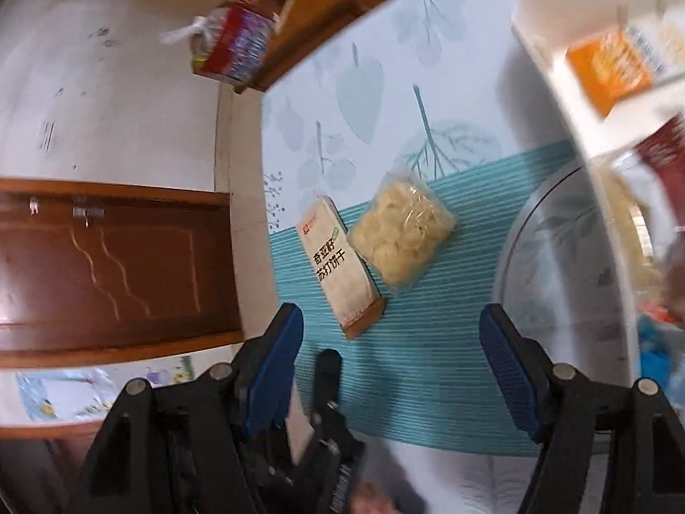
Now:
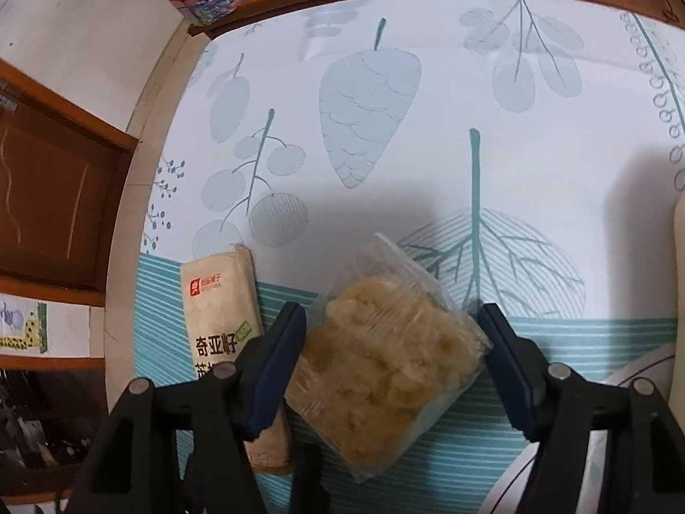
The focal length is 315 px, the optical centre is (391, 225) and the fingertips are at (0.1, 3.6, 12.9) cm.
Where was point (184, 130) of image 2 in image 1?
[271, 155]
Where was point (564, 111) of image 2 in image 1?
[459, 49]
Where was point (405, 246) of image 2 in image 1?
[400, 158]
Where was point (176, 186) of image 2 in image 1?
[280, 186]
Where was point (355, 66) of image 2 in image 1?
[350, 78]
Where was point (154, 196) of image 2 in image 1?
[268, 198]
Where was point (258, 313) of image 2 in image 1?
[341, 224]
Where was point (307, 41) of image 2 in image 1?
[320, 74]
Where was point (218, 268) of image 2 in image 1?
[314, 210]
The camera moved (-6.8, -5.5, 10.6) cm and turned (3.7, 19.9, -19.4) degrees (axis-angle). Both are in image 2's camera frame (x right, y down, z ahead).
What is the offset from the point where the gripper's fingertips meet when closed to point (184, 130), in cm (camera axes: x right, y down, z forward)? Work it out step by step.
In image 1: (271, 155)
Lens distortion: too large to triangulate
Depth ≈ 18.9 cm
Right of the camera ≈ -15.4 cm
Down from the camera ≈ -7.0 cm
From the fingertips = (right, down, depth) - fingertips = (-15.4, -7.0, 18.9) - (0.1, 3.6, 12.9) = (-15.5, -10.6, 6.0) cm
Between the fingers? no
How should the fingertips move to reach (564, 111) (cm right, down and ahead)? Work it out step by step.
In image 1: (459, 49)
Lens distortion: significant, but it mostly cancels in the depth
Without the rotation = (459, 49) rotated by (-3.7, -19.9, 19.4) degrees = (398, 93)
Disparity in x = 398 - 564 = -166 px
Pixels from centre = 398 - 391 = 7 px
Depth = (focal length × move right - pixels from centre × move ahead) / disparity = (315 × (-6.8) - 7 × 10.6) / (-166) = (-2142 - 74.2) / (-166) = -2216.2 / (-166) = 13.4 cm
Right of the camera ≈ 8.7 cm
Down from the camera ≈ -5.7 cm
From the fingertips = (right, down, depth) - fingertips = (8.7, -5.7, 13.4) - (0.1, 3.6, 12.9) = (8.6, -9.3, 0.5) cm
Between the fingers? no
